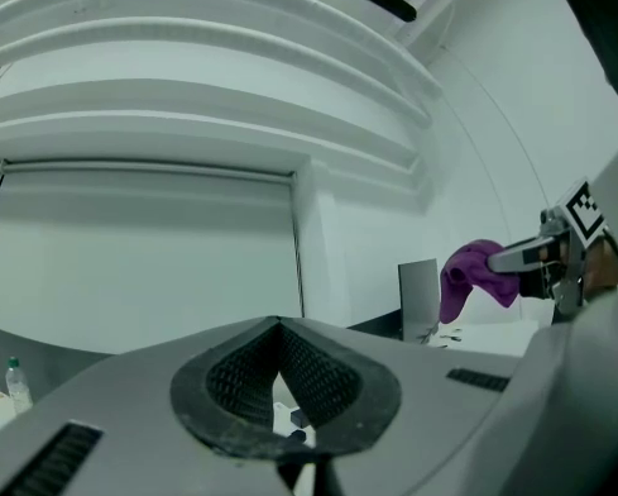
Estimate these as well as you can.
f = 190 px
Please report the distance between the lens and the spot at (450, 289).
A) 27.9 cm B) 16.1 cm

A

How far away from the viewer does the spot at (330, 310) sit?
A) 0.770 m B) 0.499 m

A

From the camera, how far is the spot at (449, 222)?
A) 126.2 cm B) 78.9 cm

A

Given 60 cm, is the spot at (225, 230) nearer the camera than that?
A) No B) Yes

A

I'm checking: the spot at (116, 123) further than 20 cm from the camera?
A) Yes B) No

A

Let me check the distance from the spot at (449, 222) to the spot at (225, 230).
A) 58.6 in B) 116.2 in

A

